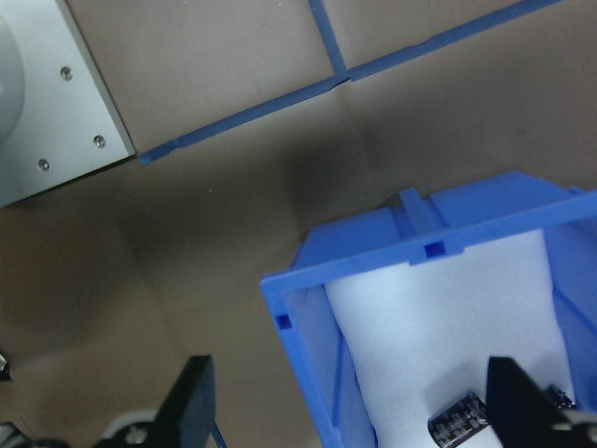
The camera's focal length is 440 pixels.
- How much is the distance from the spot at 207,50 to the spot at 78,243 (cm)? Format: JSON
- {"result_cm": 21.6}
- Tell me the distance from the viewpoint to the spot at 78,243. I need it in cm. Format: JSON
- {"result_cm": 42.1}
- How far is the spot at 536,128 to the spot at 434,177 (cm)? Format: JSON
- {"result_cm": 8.3}
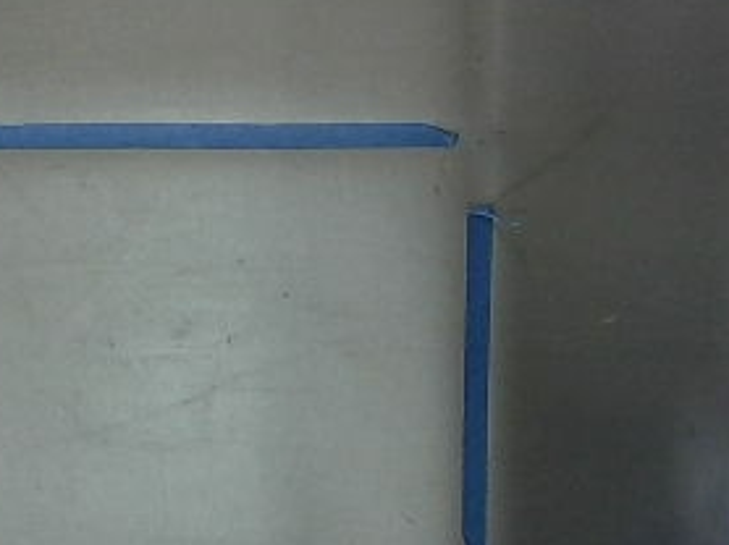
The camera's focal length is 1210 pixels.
- How much is the distance from the spot at 66,483 to the spot at 297,100 (cm)? Format: JSON
- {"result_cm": 19.0}
- Tell me the distance from the viewpoint to the spot at 279,415. I need it in cm. Format: JSON
- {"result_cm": 50.4}
- How far is the spot at 614,51 to the spot at 544,189 (cm)? Format: JSON
- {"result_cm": 6.0}
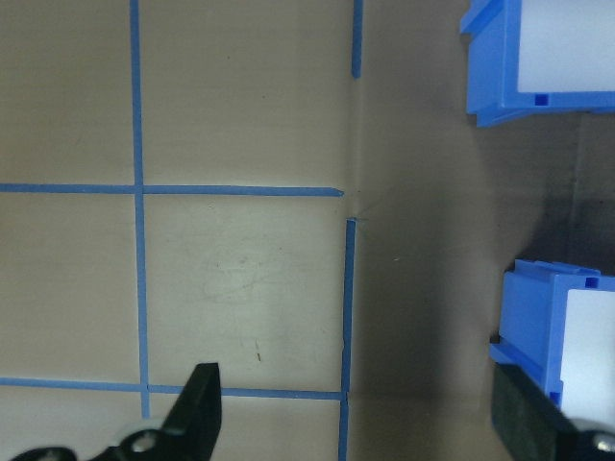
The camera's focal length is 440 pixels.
- How much is the distance from the spot at 400,135 to the spot at 405,37 (cm)? Format: JSON
- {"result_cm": 10.2}
- Tell me the distance from the viewpoint to the spot at 344,239. I need it in cm. Format: JSON
- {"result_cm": 49.9}
- How far is the spot at 276,126 to the spot at 344,239 (cm)? Format: JSON
- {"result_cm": 14.6}
